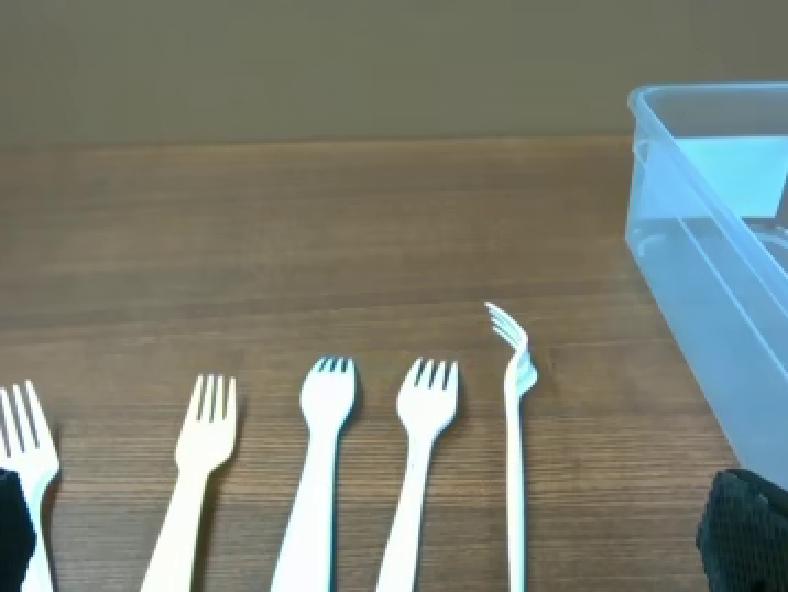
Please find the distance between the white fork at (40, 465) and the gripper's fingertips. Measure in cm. 27.6
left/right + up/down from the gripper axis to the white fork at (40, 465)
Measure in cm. 14.8 left / 15.6 down
